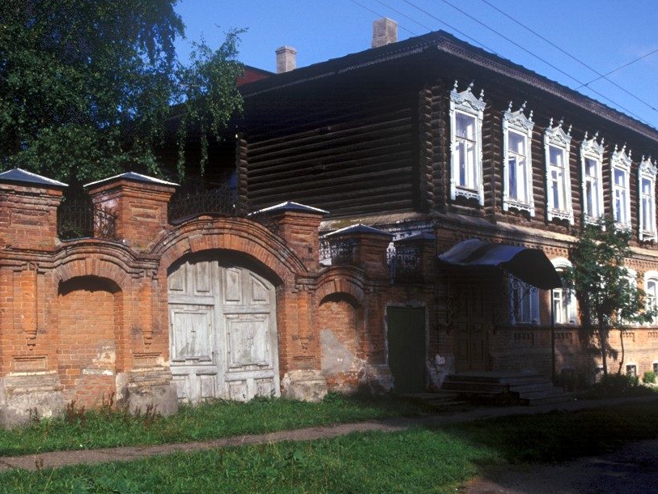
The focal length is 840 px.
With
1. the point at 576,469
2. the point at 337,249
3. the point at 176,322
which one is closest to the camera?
the point at 576,469

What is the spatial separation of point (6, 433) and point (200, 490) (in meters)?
4.12

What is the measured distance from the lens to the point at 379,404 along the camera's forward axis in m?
15.0

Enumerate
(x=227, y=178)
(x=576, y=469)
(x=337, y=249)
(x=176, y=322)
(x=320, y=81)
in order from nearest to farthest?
(x=576, y=469) < (x=176, y=322) < (x=337, y=249) < (x=320, y=81) < (x=227, y=178)

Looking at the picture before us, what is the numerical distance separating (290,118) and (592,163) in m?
9.54

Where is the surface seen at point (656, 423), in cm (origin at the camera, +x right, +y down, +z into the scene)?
(562, 302, 1430)

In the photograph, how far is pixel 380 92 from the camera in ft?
64.1

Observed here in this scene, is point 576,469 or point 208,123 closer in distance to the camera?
point 576,469

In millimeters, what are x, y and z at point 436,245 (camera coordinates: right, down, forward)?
(2289, -26, 17814)

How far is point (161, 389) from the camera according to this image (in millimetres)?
12721

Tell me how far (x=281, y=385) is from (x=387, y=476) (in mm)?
6391

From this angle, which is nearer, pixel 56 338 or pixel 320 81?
pixel 56 338

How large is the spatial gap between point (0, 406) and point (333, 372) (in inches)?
250

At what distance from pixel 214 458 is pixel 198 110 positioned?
12.6m

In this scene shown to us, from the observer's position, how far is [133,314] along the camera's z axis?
12.7m

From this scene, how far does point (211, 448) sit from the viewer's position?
10.0m

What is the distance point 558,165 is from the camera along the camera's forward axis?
23.3 metres

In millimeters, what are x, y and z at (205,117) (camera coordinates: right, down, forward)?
(-3025, -3156, 20581)

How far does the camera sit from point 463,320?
1861 centimetres

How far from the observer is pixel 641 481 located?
30.6 feet

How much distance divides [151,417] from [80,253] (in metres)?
2.56

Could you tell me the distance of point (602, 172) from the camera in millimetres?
25450

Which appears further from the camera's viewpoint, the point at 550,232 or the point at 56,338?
the point at 550,232
